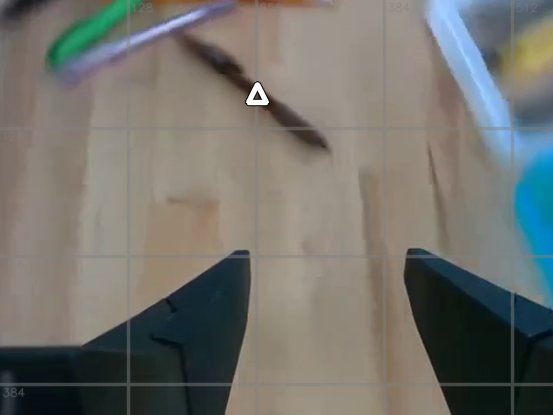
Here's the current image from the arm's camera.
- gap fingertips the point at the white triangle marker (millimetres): 163
